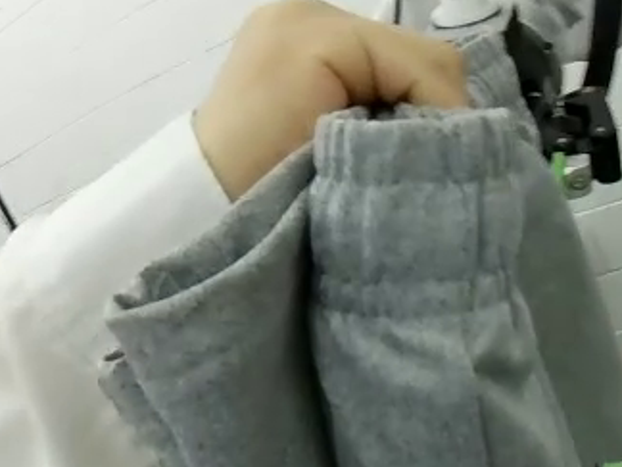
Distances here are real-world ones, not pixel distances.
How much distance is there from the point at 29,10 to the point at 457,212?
6.920 ft

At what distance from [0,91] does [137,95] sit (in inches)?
20.23

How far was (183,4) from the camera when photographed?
1.797 meters

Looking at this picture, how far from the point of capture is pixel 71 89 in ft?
6.517

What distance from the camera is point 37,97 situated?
2.029 meters

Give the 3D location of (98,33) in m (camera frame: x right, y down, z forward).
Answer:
(-0.613, -0.580, 1.892)

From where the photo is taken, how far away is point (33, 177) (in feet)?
7.064

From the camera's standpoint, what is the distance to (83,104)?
1.996m

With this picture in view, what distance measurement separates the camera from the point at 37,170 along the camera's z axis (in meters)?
2.134

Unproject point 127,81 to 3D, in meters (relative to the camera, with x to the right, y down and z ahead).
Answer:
(-0.529, -0.440, 1.928)

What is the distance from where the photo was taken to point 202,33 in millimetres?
1818

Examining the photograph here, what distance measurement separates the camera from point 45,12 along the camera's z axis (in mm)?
1908

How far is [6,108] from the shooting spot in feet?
6.816

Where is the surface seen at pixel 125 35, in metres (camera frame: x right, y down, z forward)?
(-0.526, -0.564, 1.874)
